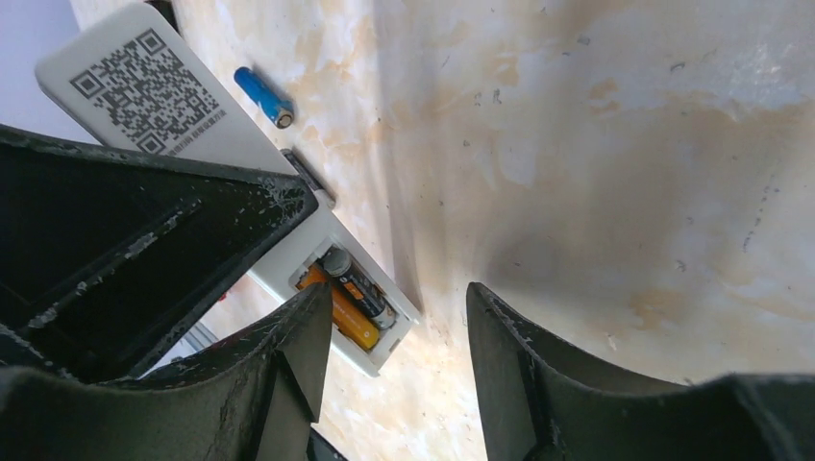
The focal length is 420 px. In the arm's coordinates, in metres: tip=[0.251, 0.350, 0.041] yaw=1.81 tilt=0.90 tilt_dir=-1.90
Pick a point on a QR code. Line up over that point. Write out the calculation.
QR code: at (139, 85)
Spot straight below the gripper: (444, 266)
Gap right in the image ≈ -0.039 m
Gap up in the image ≈ 0.070 m
Image right, in the arm's axes = (cos(yaw), sin(yaw)) = (cos(1.81), sin(1.81)) = (-0.237, 0.972)
Image up, in the arm's axes = (-sin(yaw), cos(yaw)) = (-0.972, -0.237)
Move = gap right * image right + gap up * image up = -0.039 * (-0.237, 0.972) + 0.070 * (-0.972, -0.237) = (-0.059, -0.054) m
Target = tip + move = (0.251, 0.350) + (-0.059, -0.054) = (0.192, 0.296) m
Distance to move = sqrt((-0.059)^2 + (-0.054)^2) = 0.080 m
Lined up already (within 0.02 m)? 0.080 >= 0.02, so no
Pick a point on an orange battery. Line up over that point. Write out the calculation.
Orange battery: at (355, 326)
Spot straight below the gripper: (444, 266)
Gap right in the image ≈ -0.015 m
Gap up in the image ≈ -0.020 m
Image right, in the arm's axes = (cos(yaw), sin(yaw)) = (cos(1.81), sin(1.81)) = (-0.237, 0.972)
Image up, in the arm's axes = (-sin(yaw), cos(yaw)) = (-0.972, -0.237)
Move = gap right * image right + gap up * image up = -0.015 * (-0.237, 0.972) + (-0.020) * (-0.972, -0.237) = (0.023, -0.010) m
Target = tip + move = (0.251, 0.350) + (0.023, -0.010) = (0.274, 0.340) m
Distance to move = sqrt(0.023^2 + (-0.010)^2) = 0.025 m
Lined up already (within 0.02 m)? 0.025 >= 0.02, so no
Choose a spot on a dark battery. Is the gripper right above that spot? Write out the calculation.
Dark battery: at (340, 268)
Spot straight below the gripper: (444, 266)
Gap right in the image ≈ -0.021 m
Gap up in the image ≈ 0.004 m
Image right, in the arm's axes = (cos(yaw), sin(yaw)) = (cos(1.81), sin(1.81)) = (-0.237, 0.972)
Image up, in the arm's axes = (-sin(yaw), cos(yaw)) = (-0.972, -0.237)
Move = gap right * image right + gap up * image up = -0.021 * (-0.237, 0.972) + 0.004 * (-0.972, -0.237) = (0.001, -0.021) m
Target = tip + move = (0.251, 0.350) + (0.001, -0.021) = (0.252, 0.329) m
Distance to move = sqrt(0.001^2 + (-0.021)^2) = 0.021 m
Lined up (within 0.02 m)? 0.021 >= 0.02, so no
